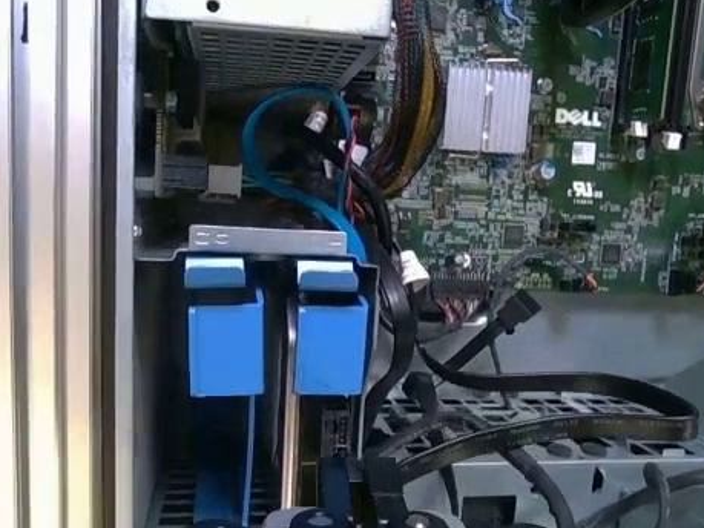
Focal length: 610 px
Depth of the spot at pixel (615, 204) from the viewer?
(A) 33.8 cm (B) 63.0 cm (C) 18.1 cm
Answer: A
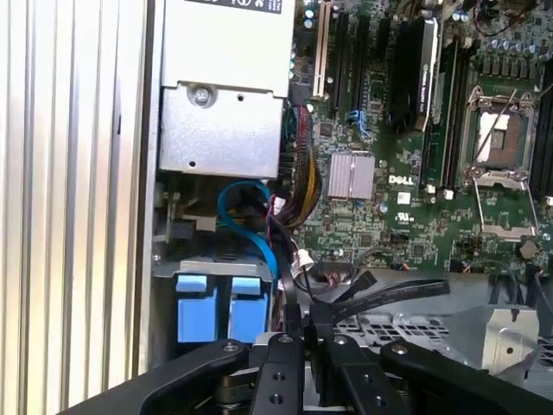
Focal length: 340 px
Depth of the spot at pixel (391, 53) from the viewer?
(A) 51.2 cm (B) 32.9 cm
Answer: B
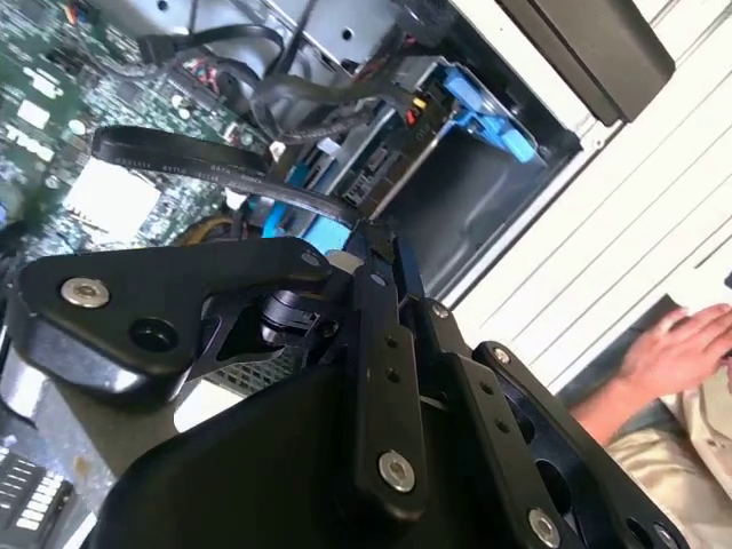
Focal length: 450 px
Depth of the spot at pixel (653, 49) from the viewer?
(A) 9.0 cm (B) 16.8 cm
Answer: B
